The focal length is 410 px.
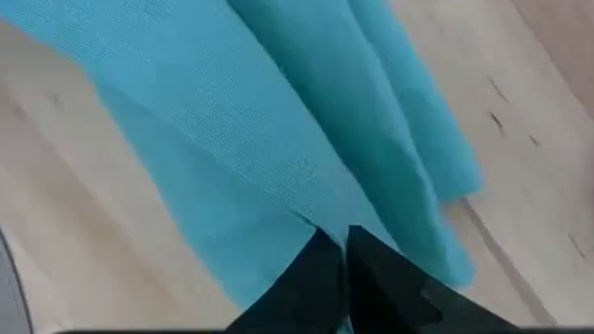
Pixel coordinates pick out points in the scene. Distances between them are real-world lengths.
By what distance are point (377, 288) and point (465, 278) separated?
0.116 meters

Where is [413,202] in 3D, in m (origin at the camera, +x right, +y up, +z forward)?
(0.047, -0.015, 0.164)

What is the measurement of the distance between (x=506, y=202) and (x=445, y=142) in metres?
0.038

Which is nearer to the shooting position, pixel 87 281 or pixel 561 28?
pixel 561 28

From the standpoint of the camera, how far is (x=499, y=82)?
0.164 metres

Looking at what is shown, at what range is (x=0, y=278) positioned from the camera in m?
0.190

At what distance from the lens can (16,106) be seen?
18.0 cm

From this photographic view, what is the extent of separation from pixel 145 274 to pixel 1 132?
0.091 metres

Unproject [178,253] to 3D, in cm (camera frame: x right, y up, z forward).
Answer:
(-5.3, -3.9, 18.2)

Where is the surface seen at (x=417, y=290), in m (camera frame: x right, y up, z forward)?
(0.020, -0.021, 0.067)

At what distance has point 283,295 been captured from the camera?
0.066 meters

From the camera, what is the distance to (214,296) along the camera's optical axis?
0.183 metres

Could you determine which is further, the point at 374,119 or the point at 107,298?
the point at 107,298

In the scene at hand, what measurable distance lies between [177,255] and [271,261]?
4.4 cm

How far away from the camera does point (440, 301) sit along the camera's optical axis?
2.50 inches

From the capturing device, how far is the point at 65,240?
18.6 centimetres

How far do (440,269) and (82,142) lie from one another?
16.4 cm

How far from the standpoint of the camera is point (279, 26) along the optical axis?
0.162m

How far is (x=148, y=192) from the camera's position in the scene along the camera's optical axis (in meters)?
0.180

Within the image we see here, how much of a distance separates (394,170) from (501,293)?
73 millimetres

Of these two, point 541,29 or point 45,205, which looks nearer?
point 541,29
